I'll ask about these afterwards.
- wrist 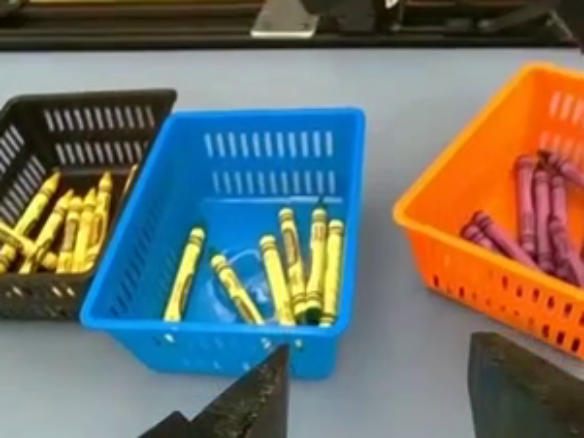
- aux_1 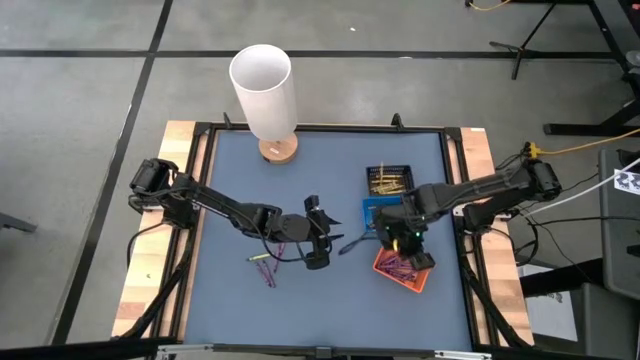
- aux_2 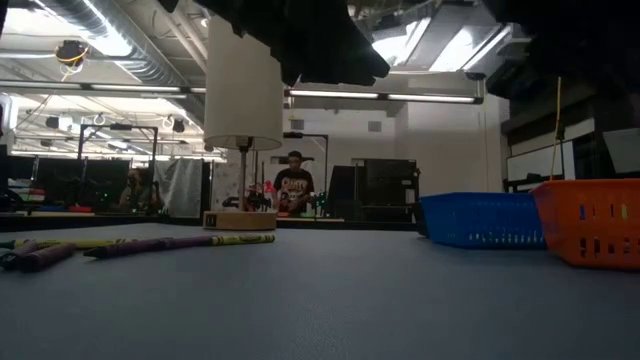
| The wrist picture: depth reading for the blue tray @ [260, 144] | 0.364 metres. |
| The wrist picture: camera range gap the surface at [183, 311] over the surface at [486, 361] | 0.236 metres. |
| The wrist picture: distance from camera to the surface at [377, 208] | 0.370 metres. |
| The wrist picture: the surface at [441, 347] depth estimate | 0.297 metres. |
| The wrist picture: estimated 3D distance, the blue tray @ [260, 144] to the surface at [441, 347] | 0.153 metres. |
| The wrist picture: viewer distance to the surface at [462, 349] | 0.294 metres. |
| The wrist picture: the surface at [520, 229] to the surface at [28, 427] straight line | 0.267 metres. |
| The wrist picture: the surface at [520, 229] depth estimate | 0.335 metres. |
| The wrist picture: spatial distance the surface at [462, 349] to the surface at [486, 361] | 0.215 metres. |
